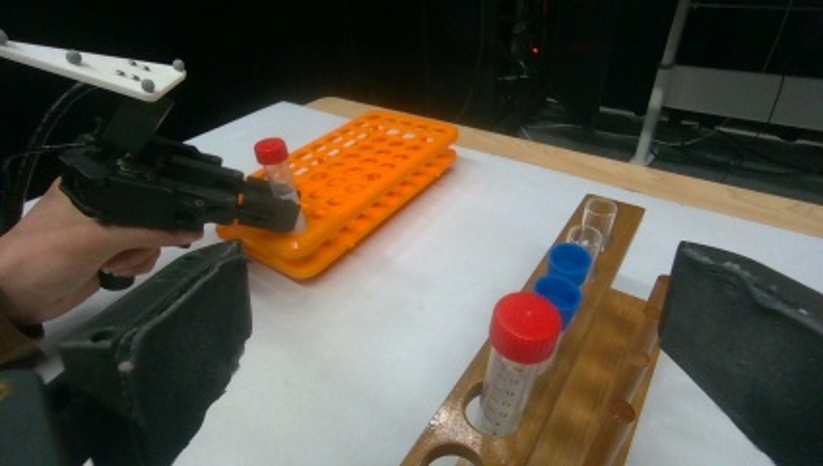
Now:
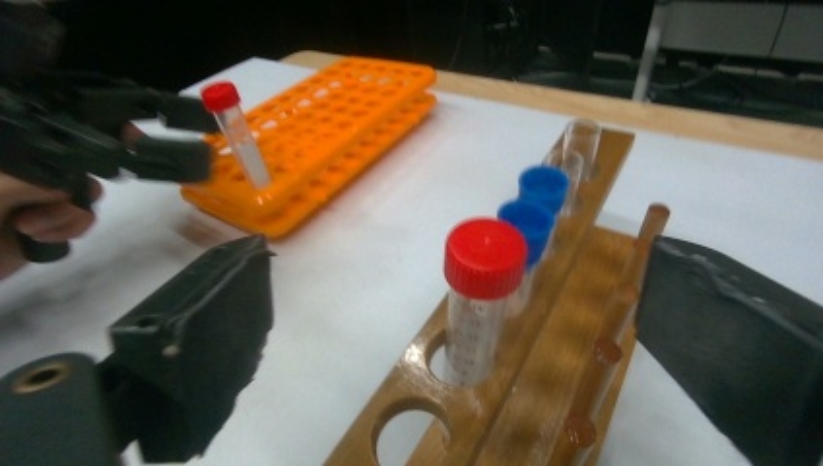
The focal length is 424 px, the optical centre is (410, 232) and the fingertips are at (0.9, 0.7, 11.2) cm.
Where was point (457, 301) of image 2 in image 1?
[498, 361]
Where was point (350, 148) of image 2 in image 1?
[378, 198]
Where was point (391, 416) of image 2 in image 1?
[432, 460]
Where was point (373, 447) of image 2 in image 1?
out of view
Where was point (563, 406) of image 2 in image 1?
[577, 459]
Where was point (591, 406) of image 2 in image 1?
[603, 463]
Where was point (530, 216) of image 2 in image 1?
[561, 291]
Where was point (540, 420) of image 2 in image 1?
out of view
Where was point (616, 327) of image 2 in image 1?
[628, 387]
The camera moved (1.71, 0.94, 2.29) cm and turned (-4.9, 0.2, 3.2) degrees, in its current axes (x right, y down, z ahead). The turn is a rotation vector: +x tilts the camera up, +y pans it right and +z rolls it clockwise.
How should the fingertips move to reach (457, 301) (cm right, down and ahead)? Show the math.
Same point in image 1: (498, 361)
Lens distortion: small
With the camera's turn undone = (498, 361) rotated by (4.9, -0.2, -3.2) degrees = (501, 317)
Parallax in x = 501 − 457 = 44 px
Pixels from centre = 501 − 410 = 91 px
Depth = (focal length × move right − pixels from centre × move ahead) / parallax = (424 × 1.71 − 91 × 2.29) / 44 = (725.04 − 208.39) / 44 = 516.65 / 44 = 11.7 cm
Right of the camera = (x − centre x) × depth / focal length = (457 − 410) × 11.7 / 424 = 1.3 cm
Down from the camera = (y − centre y) × depth / focal length = (301 − 232) × 11.7 / 424 = 1.9 cm
Offset = (right, down, depth) − fingertips = (1.3, 1.9, 11.7) − (0.9, 0.7, 11.2) = (0.4, 1.2, 0.5) cm
Is that point where the fingertips would close? maybe
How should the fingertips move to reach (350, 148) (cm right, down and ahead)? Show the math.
Same point in image 1: (378, 198)
Lens distortion: small
With the camera's turn undone = (378, 198) rotated by (4.9, -0.2, -3.2) degrees = (373, 163)
Parallax in x = 373 − 350 = 23 px
Pixels from centre = 373 − 410 = -37 px
Depth = (focal length × move right − pixels from centre × move ahead) / parallax = (424 × 1.71 − (-37) × 2.29) / 23 = (725.04 − (-84.73)) / 23 = 809.77 / 23 = 35.2 cm
Right of the camera = (x − centre x) × depth / focal length = (350 − 410) × 35.2 / 424 = -5.0 cm
Down from the camera = (y − centre y) × depth / focal length = (148 − 232) × 35.2 / 424 = -7.0 cm
Offset = (right, down, depth) − fingertips = (-5.0, -7.0, 35.2) − (0.9, 0.7, 11.2) = (-5.9, -7.7, 24.0) cm
Is that point where the fingertips would close? no
